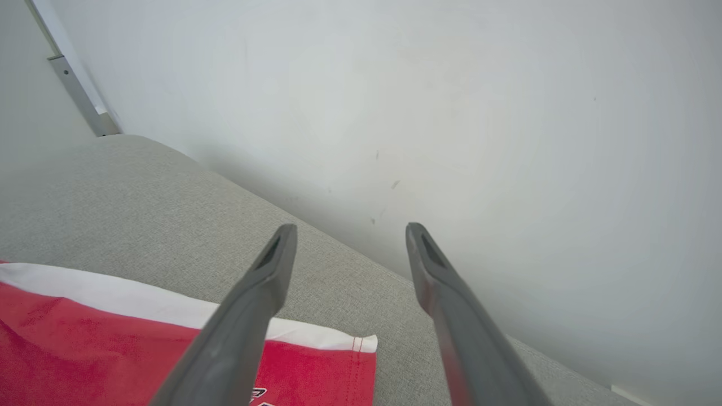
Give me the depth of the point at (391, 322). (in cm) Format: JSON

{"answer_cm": 25.8}

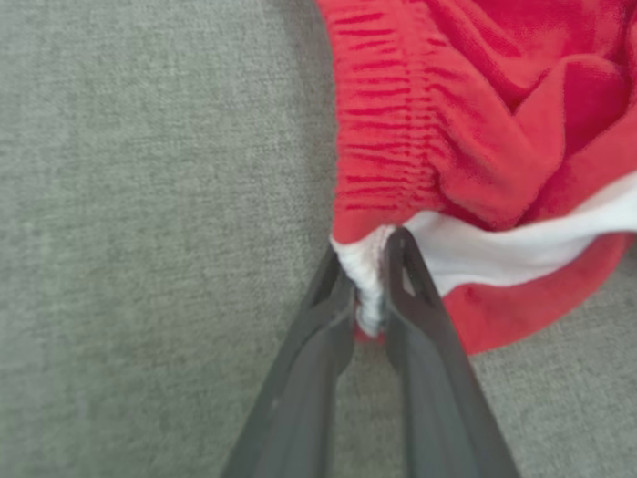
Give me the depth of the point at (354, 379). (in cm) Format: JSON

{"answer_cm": 9.2}

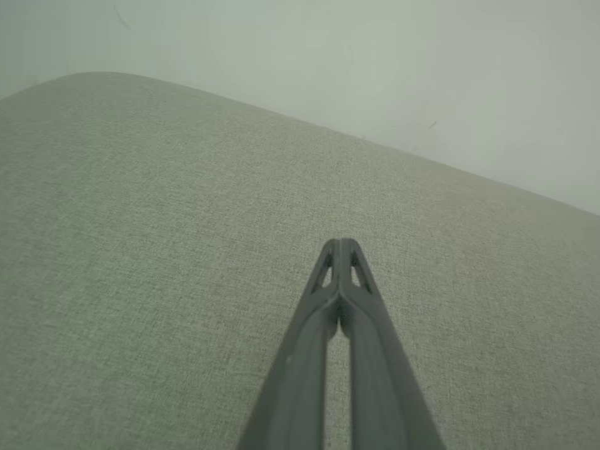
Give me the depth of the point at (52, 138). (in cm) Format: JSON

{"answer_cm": 27.5}

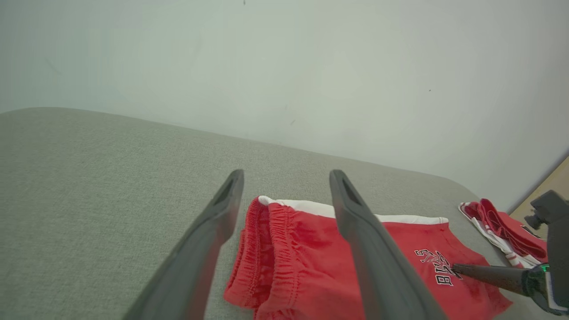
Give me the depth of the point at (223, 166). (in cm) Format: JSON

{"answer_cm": 32.1}

